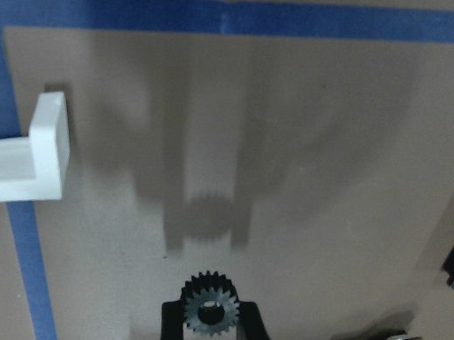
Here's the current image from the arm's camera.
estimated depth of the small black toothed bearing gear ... 147 millimeters.
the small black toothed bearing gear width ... 20 millimeters.
